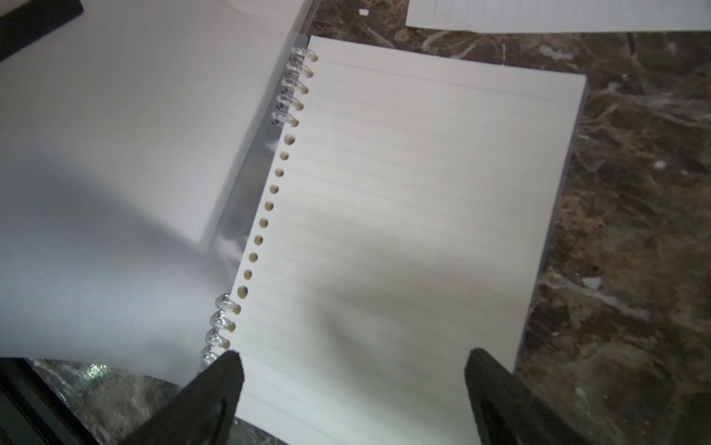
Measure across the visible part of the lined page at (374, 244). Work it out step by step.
Physical size ≈ 14.8 cm
Edge pixels: (257, 214), (534, 285)
Apparent size = √((534 - 257)² + (285 - 214)²) = 286 px
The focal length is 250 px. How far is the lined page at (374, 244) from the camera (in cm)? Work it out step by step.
Depth = focal length × physical size / apparent size = 250 × 14.8 / 286 = 12.9 cm
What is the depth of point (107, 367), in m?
0.167
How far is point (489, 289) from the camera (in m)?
0.120
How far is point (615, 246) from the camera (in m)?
0.113
